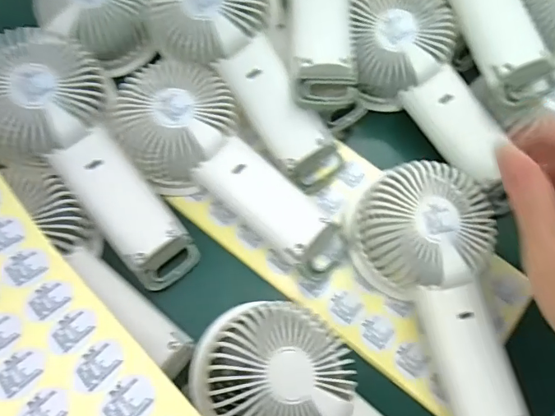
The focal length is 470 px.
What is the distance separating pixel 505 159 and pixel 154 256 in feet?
0.676

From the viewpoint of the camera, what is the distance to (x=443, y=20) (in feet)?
1.078

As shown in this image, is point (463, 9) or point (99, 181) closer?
point (99, 181)

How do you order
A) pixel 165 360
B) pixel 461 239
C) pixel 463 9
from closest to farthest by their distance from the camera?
pixel 165 360 < pixel 461 239 < pixel 463 9

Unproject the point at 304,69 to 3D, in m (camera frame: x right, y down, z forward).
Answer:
(0.017, -0.088, 0.298)

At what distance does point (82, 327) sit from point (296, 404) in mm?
114

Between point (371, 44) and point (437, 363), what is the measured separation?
0.690 feet

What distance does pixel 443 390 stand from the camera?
0.953 ft

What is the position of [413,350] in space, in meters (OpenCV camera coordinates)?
(0.086, 0.091, 0.306)

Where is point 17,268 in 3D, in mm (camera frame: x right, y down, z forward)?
(-130, 30, 227)

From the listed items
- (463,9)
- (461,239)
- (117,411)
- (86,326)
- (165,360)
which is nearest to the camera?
(117,411)

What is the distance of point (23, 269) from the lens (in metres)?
0.227

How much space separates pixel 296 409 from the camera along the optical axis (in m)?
0.242

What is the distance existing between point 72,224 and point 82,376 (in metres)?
0.120

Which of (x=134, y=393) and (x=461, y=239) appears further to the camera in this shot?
(x=461, y=239)

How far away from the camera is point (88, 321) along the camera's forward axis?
8.10 inches

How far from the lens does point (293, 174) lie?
318mm

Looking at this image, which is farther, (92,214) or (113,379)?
(92,214)

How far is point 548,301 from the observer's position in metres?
0.254

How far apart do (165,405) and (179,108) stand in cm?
18.9

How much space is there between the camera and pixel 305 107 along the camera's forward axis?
0.312 metres

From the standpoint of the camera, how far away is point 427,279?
28.3 cm

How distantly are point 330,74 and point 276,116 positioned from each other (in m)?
0.043
